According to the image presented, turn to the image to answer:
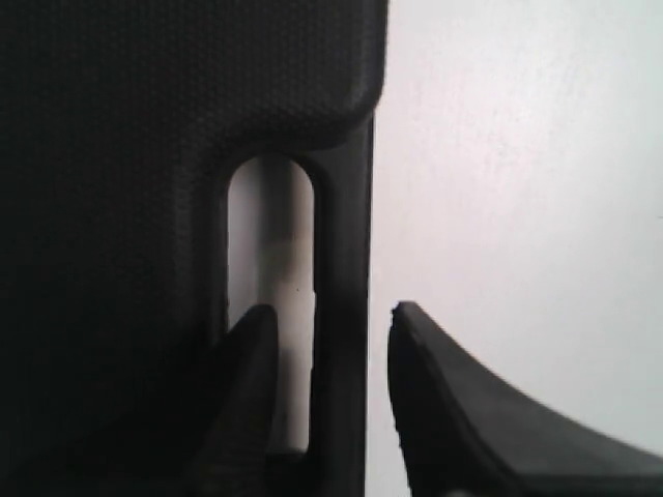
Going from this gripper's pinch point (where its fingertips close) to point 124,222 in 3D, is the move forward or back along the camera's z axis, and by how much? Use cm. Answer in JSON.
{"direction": "back", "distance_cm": 1.9}

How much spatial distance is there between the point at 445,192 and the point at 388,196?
0.020 metres

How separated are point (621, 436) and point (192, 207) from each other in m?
0.185

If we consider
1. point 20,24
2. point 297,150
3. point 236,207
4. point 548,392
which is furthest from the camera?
point 548,392

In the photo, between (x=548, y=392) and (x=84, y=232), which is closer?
(x=84, y=232)

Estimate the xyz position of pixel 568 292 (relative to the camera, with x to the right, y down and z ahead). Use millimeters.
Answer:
(85, 24, 183)

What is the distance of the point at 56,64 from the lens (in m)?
0.097

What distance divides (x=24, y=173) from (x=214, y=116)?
3.7 cm

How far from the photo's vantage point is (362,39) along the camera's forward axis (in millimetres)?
106

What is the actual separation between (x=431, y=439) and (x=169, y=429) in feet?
0.140

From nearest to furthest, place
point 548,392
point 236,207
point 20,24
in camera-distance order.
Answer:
point 20,24, point 236,207, point 548,392

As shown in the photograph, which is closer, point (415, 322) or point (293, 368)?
point (415, 322)

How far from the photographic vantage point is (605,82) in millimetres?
173

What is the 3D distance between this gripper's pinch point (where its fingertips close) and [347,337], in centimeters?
1.4

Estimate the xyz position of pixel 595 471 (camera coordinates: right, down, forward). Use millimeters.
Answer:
(27, 25, 53)

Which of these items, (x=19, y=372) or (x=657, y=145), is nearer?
(x=19, y=372)

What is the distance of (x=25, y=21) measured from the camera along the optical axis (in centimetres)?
9.5

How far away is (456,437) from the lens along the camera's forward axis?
68mm

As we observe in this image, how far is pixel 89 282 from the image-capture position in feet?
0.333

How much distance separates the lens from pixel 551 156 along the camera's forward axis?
175 millimetres

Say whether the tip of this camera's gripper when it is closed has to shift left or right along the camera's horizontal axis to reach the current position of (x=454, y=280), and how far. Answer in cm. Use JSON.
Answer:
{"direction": "right", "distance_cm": 4.1}

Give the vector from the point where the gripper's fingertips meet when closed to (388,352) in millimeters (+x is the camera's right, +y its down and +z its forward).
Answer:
(13, -1, 3)

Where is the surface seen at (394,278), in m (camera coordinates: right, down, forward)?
(0.022, 0.018, 0.173)

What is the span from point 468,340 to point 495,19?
10.8 cm

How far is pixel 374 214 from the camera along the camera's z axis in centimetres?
16.9

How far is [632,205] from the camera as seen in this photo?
0.181 metres

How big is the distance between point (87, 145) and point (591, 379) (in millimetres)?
183
